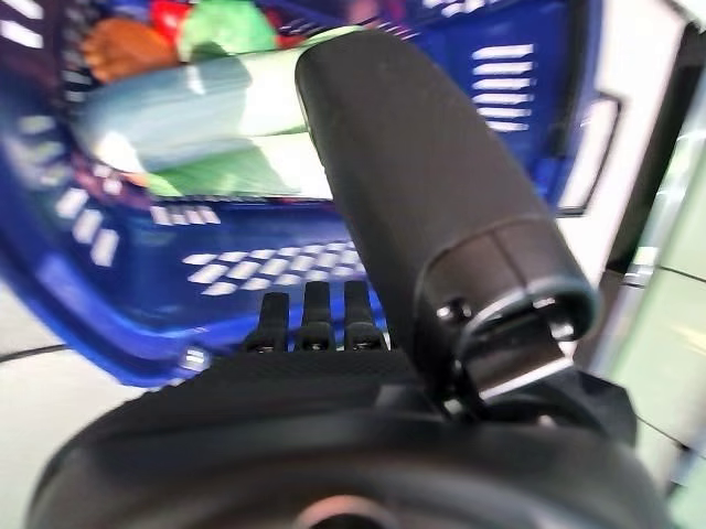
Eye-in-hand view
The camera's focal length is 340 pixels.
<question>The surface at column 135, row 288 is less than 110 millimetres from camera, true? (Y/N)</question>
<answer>N</answer>
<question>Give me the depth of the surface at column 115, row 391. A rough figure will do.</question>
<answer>525 millimetres</answer>
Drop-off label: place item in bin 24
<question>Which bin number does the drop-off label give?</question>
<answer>The label gives bin 24.</answer>
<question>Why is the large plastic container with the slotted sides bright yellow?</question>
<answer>It isn't yellow; the container with slotted sides is blue.</answer>
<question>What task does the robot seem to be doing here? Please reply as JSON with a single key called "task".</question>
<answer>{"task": "reaching toward a container of colourful items, likely to pick one up or put one in"}</answer>
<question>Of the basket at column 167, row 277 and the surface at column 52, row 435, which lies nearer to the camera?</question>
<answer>the basket at column 167, row 277</answer>
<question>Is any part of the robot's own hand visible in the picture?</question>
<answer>Yes, the black robot hand fills much of the lower part of the picture.</answer>
